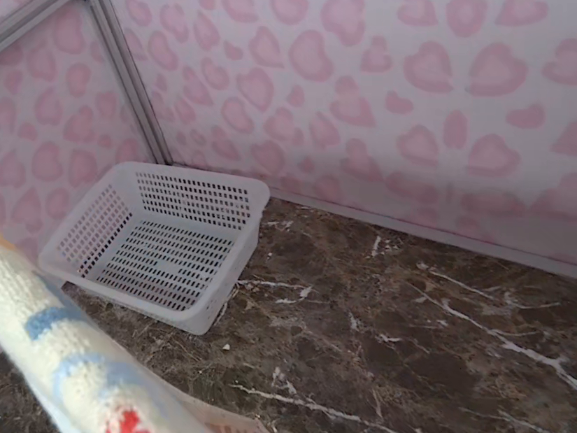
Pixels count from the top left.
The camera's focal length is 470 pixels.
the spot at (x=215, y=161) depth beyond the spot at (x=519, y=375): 368 mm.
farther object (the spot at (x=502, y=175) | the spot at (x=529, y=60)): The spot at (x=502, y=175).
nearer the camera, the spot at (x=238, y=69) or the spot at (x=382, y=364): The spot at (x=382, y=364).
